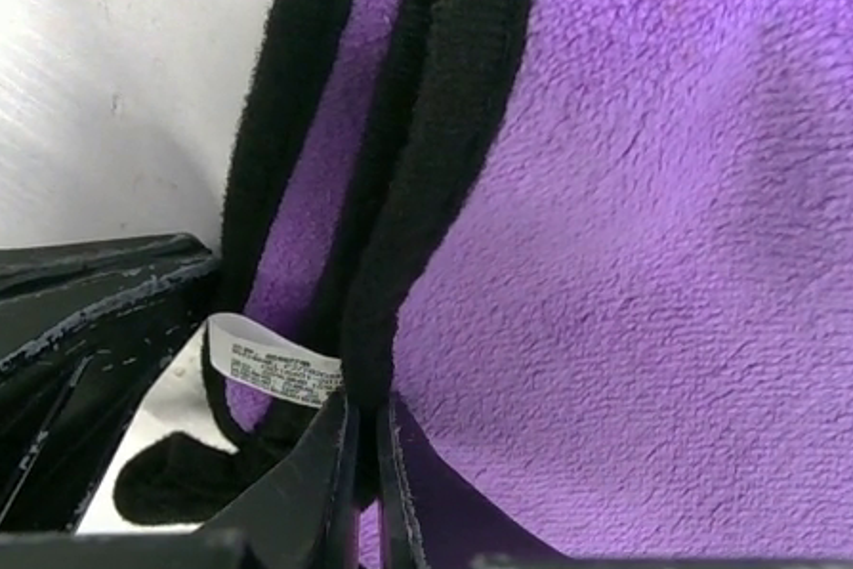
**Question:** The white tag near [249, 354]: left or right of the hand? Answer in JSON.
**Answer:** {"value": "left"}

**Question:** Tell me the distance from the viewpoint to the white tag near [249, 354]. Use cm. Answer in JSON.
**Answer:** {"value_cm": 14.4}

